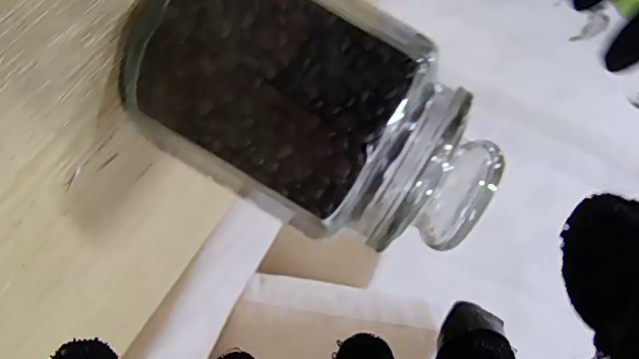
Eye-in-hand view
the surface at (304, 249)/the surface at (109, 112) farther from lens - The surface at (304, 249).
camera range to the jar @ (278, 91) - 23.8 centimetres.
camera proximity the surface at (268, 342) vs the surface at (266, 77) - The surface at (266, 77).
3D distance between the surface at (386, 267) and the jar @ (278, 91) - 41.7 centimetres.
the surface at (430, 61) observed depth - 25.0 centimetres.
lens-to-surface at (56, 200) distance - 27.1 centimetres.
